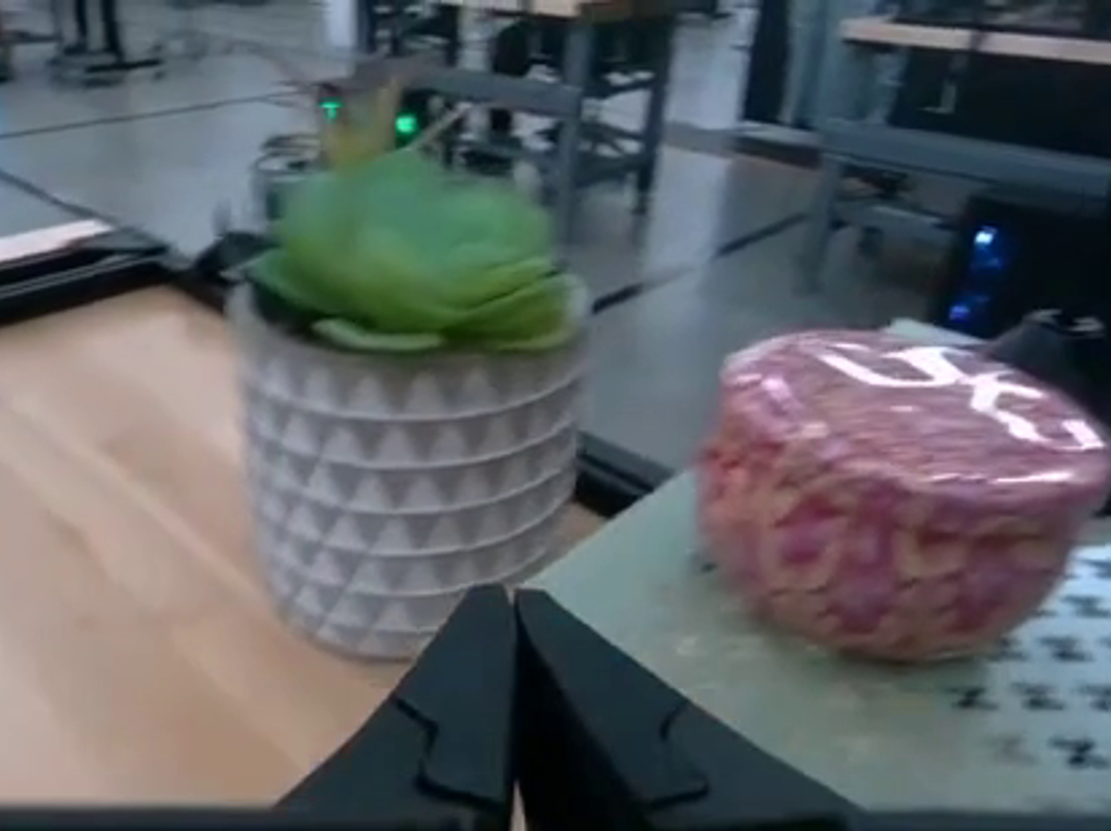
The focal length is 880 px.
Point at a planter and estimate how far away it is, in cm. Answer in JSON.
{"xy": [412, 447], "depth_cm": 28.2}
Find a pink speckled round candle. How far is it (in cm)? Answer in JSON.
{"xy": [907, 471], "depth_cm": 12.9}
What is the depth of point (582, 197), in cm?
365.2
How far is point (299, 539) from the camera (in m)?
0.32
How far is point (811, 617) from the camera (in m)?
0.14
